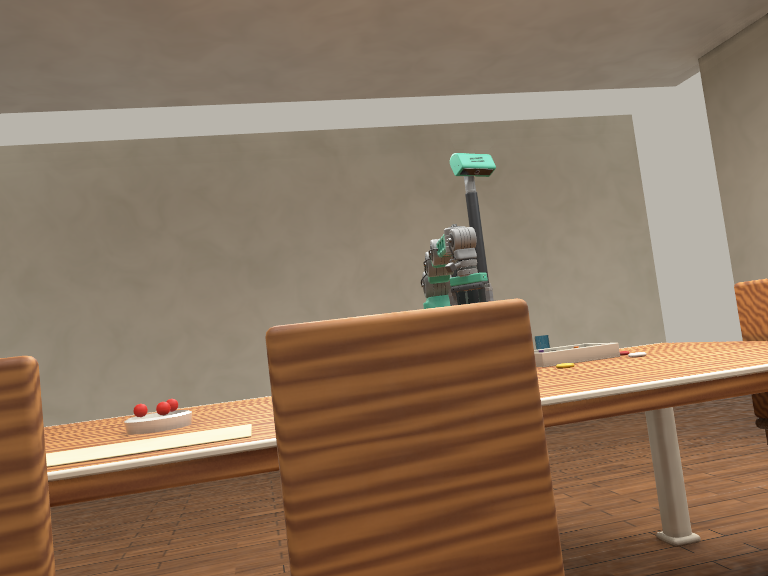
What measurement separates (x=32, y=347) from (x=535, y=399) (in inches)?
217.37

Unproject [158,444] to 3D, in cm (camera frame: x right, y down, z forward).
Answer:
(-45.2, 31.3, 127.4)

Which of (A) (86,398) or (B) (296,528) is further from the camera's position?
(A) (86,398)

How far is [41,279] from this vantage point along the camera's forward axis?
552.0 cm

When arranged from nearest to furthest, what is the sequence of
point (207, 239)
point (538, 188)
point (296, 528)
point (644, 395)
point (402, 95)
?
point (296, 528) < point (644, 395) < point (402, 95) < point (207, 239) < point (538, 188)

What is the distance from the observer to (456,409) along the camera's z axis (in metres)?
0.98

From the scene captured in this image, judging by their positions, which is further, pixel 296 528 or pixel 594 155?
pixel 594 155

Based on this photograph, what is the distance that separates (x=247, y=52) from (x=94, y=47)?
0.95 meters

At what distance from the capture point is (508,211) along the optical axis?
21.200 ft

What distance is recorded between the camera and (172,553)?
3051 mm

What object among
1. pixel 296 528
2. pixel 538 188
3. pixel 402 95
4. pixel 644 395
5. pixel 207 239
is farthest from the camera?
pixel 538 188

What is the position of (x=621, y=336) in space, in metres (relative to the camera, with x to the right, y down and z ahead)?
(2.457, 0.502, 6.582)

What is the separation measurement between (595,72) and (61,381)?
530.3 cm

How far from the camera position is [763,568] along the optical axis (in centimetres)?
210.9

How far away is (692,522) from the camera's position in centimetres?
262.0

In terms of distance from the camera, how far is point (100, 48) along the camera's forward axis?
13.237 ft

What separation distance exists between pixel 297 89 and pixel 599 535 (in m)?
3.90

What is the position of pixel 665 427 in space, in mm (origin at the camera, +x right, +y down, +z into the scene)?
(1071, 531, 2421)

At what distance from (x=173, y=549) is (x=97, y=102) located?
3.40m

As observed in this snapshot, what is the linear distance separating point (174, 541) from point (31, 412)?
8.717 ft

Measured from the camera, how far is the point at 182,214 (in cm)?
581.1

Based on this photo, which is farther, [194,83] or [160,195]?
[160,195]

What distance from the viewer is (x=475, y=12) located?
13.631 feet
